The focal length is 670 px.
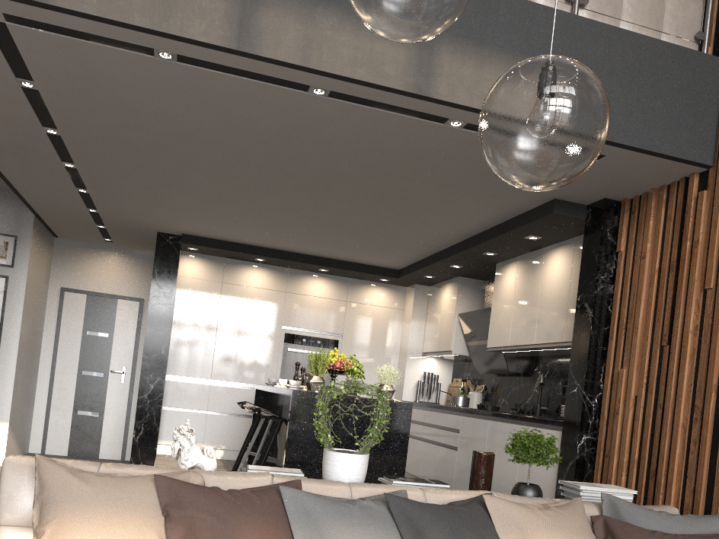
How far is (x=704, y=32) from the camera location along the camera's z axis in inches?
158

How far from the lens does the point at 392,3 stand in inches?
48.0

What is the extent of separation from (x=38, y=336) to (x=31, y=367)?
41 cm

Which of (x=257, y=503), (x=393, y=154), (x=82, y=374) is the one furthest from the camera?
(x=82, y=374)

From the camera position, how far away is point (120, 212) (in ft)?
21.7

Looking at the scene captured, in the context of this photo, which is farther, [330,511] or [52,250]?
[52,250]

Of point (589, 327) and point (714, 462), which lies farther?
point (589, 327)

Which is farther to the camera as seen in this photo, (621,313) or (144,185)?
(144,185)

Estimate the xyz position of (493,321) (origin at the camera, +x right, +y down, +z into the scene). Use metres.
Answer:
(1.25, 0.49, 6.24)

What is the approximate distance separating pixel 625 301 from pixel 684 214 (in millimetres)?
635

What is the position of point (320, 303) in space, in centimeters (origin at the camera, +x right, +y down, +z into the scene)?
(-47, 41, 798)

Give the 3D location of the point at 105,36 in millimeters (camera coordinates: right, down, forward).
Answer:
(-1141, -1030, 3215)

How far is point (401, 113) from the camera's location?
365 centimetres

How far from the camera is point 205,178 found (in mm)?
5179

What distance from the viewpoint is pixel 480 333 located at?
22.1 feet

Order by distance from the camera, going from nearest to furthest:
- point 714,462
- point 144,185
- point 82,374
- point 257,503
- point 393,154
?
point 257,503
point 714,462
point 393,154
point 144,185
point 82,374

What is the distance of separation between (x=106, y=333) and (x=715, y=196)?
6.92m

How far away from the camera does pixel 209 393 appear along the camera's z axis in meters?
7.47

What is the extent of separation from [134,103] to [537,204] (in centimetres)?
271

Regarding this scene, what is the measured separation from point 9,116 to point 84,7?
65.9 inches

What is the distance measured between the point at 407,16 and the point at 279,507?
171 centimetres

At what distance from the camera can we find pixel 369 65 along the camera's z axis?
3.36 m

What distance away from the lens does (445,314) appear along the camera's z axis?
7395 mm
